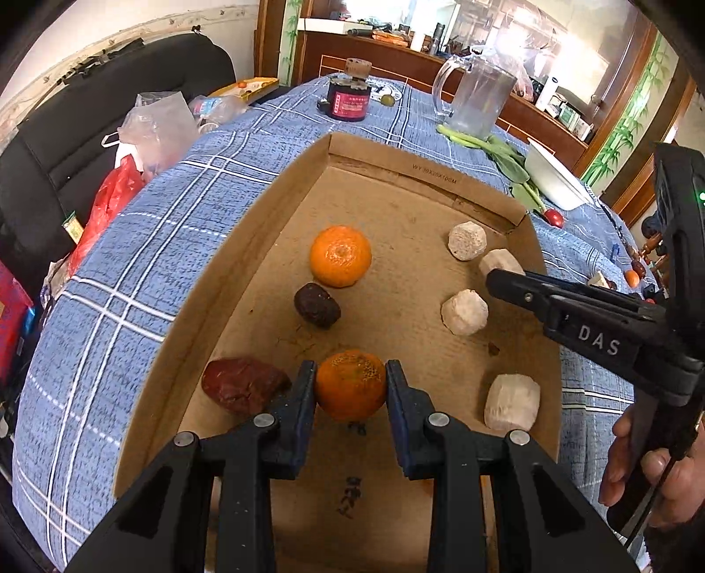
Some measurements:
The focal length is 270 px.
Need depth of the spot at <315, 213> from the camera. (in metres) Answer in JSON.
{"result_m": 0.202}
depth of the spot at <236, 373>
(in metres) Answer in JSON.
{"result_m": 0.109}
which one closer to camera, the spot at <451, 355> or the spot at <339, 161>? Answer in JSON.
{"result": "spot at <451, 355>"}
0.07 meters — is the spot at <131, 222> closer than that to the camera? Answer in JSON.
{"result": false}
